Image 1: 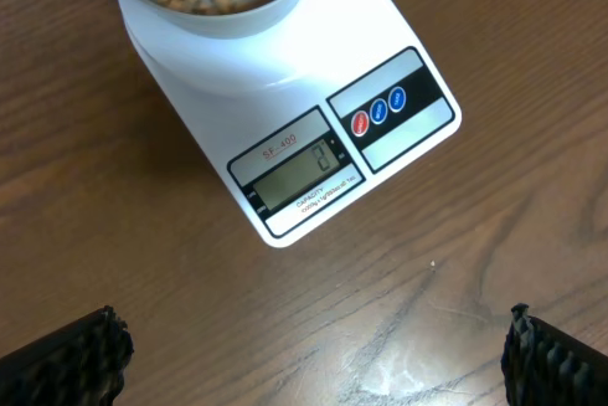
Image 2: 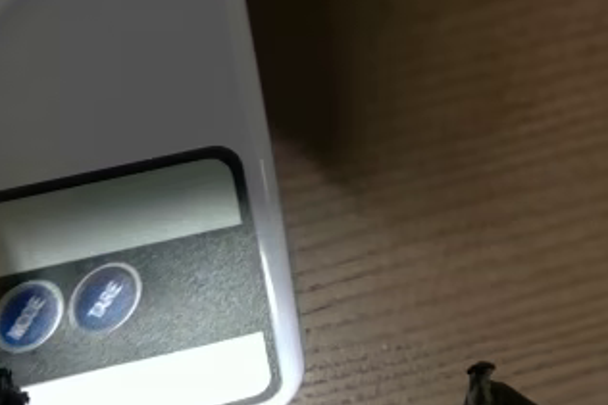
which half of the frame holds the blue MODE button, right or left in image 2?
Left

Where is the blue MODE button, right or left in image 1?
Right

